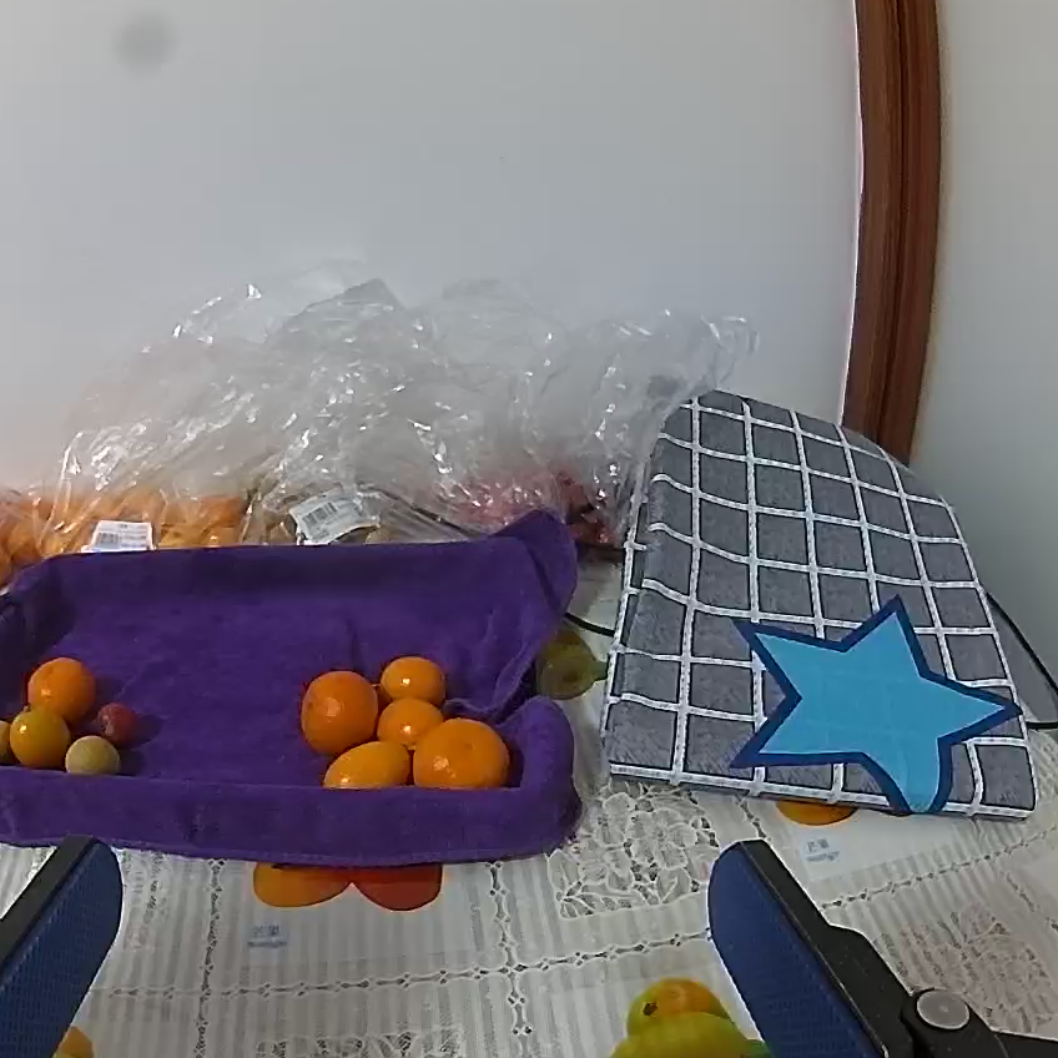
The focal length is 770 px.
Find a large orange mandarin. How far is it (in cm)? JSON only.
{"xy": [341, 705], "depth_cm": 36.4}
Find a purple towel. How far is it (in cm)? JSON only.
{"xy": [210, 643], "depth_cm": 46.2}
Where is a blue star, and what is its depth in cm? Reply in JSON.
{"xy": [861, 699], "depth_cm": 35.2}
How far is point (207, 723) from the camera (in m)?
0.404
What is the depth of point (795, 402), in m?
0.633
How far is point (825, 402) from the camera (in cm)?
63.2
